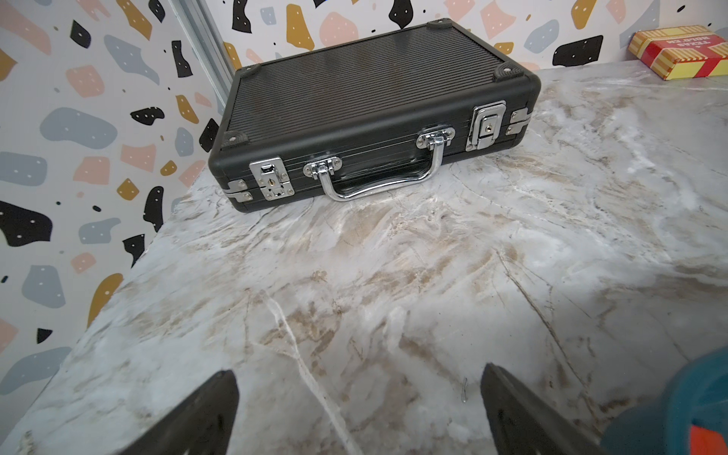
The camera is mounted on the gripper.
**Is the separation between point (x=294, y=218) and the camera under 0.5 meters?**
yes

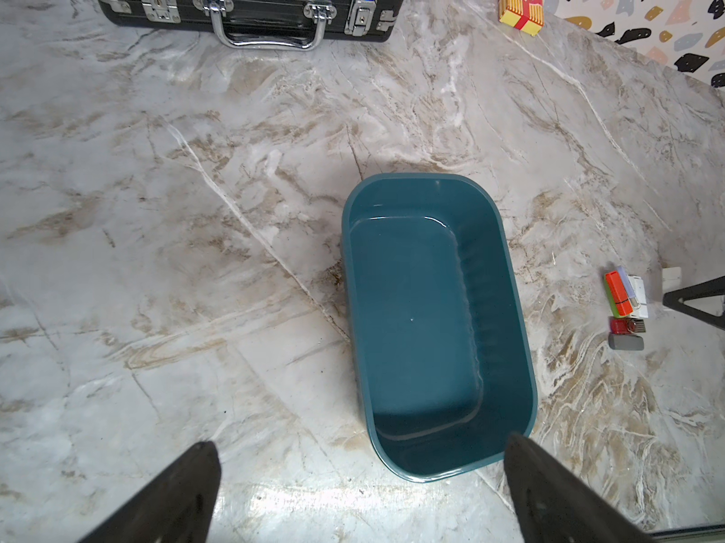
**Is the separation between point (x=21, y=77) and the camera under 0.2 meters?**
no

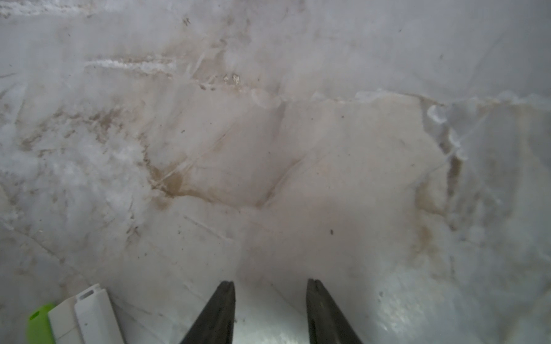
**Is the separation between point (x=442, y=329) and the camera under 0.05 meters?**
no

